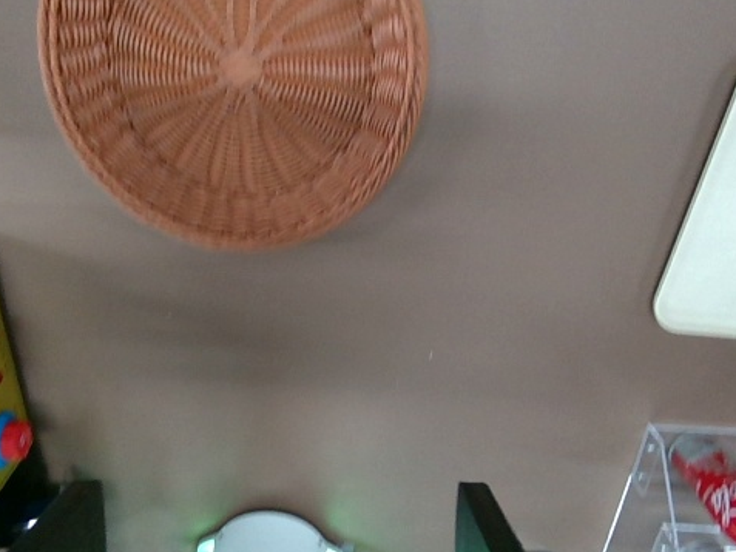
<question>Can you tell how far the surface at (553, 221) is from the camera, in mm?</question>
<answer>It's about 569mm away.</answer>
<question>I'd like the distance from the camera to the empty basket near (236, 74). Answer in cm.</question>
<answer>The depth is 49.9cm.</answer>
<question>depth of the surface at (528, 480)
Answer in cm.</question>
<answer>About 71.0cm.</answer>
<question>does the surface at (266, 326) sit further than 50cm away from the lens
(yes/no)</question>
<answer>yes</answer>
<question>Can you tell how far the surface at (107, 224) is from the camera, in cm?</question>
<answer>Maybe 56.1cm.</answer>
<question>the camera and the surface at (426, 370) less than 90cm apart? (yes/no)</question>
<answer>yes</answer>
